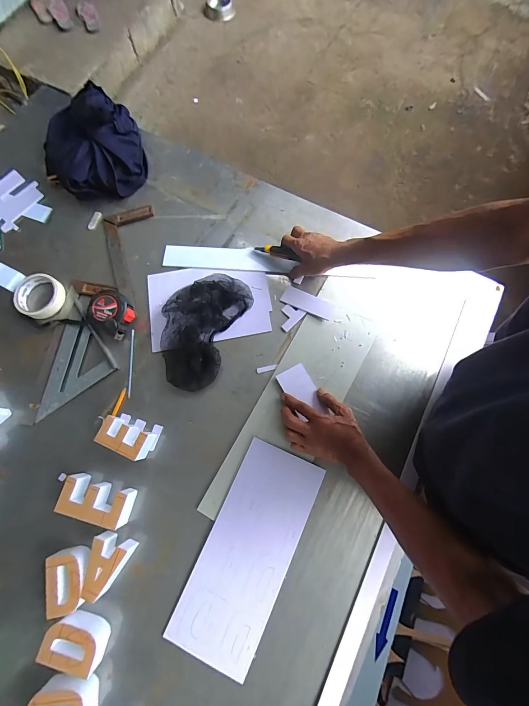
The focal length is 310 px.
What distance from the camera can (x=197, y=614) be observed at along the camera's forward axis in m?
0.492

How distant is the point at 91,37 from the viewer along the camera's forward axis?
5.561ft

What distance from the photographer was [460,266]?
1.423 ft

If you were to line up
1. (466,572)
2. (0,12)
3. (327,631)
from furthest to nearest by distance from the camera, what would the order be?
(0,12), (327,631), (466,572)

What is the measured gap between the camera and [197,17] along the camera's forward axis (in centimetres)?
194.0

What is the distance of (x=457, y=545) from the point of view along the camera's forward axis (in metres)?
0.358

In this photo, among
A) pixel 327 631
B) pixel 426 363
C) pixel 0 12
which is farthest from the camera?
pixel 0 12

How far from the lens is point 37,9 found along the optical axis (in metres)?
1.698

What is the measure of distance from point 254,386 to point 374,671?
1149 mm

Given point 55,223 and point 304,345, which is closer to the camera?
point 304,345

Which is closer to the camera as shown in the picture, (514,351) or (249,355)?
(514,351)

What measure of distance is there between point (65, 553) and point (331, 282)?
26.45 inches

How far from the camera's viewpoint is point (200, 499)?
0.546 metres

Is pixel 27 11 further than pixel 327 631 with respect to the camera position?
Yes

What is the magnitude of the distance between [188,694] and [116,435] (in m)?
0.404

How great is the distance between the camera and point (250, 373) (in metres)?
0.601

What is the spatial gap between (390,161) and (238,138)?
85.9 cm

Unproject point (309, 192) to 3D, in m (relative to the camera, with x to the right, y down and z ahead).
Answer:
(0.243, -0.860, 1.666)

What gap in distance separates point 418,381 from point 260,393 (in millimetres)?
306

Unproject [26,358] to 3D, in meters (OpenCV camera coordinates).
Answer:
(-0.478, 0.011, 0.625)

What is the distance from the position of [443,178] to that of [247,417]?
180.1 cm

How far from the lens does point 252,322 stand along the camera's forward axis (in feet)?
2.055

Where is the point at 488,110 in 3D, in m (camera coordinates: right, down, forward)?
(1.313, -1.425, 1.826)
